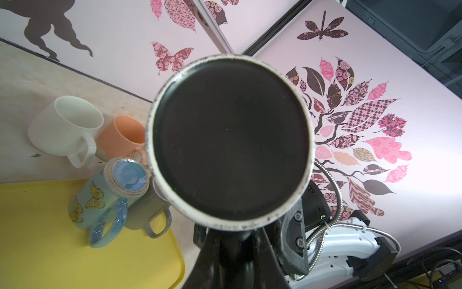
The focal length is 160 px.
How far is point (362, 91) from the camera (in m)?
0.664
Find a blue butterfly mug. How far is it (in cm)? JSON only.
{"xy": [100, 205], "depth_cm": 27.5}
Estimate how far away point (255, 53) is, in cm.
86.4
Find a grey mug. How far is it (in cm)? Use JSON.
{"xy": [151, 205], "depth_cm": 33.5}
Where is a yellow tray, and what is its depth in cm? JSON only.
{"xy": [48, 258], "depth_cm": 24.3}
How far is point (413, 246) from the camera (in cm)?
55.0
